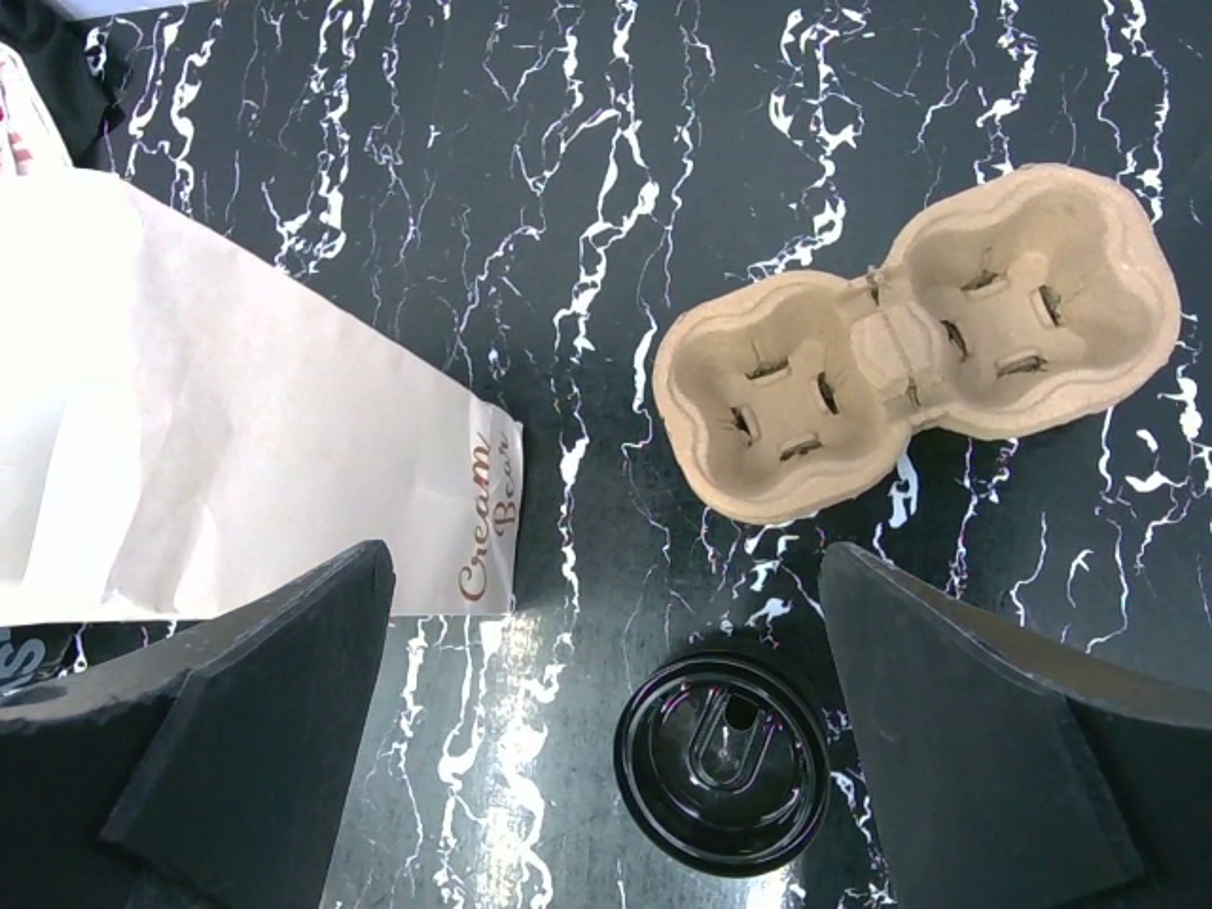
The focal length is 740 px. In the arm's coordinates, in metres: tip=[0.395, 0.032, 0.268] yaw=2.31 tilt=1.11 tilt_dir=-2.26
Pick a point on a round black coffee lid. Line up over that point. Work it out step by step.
Round black coffee lid: at (722, 767)
Going straight down, the gripper lands at: (741, 599)
Gap right in the picture ≈ -0.004 m
Gap up in the picture ≈ -0.073 m
Picture right, in the arm's axes = (cos(yaw), sin(yaw)) = (cos(2.31), sin(2.31)) = (-0.674, 0.739)
Picture up, in the arm's axes = (-sin(yaw), cos(yaw)) = (-0.739, -0.674)
Move = gap right × picture right + gap up × picture up = -0.004 × (-0.674, 0.739) + (-0.073) × (-0.739, -0.674) = (0.057, 0.046) m
Goal = tip + move = (0.395, 0.032) + (0.057, 0.046) = (0.452, 0.078) m
Length of the move = √(0.057² + 0.046²) = 0.073 m
Lined up before the move (within 0.02 m)? 0.073 ≥ 0.02, so no
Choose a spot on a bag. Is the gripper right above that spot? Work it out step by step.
Bag: at (213, 430)
Going straight down, the gripper lands at: (741, 599)
Gap right in the picture ≈ -0.126 m
Gap up in the picture ≈ 0.043 m
Picture right, in the arm's axes = (cos(yaw), sin(yaw)) = (cos(2.31), sin(2.31)) = (-0.674, 0.739)
Picture up, in the arm's axes = (-sin(yaw), cos(yaw)) = (-0.739, -0.674)
Move = gap right × picture right + gap up × picture up = -0.126 × (-0.674, 0.739) + 0.043 × (-0.739, -0.674) = (0.053, -0.122) m
Goal = tip + move = (0.395, 0.032) + (0.053, -0.122) = (0.448, -0.090) m
Length of the move = √(0.053² + (-0.122)²) = 0.133 m
Lined up (within 0.02 m)? 0.133 ≥ 0.02, so no
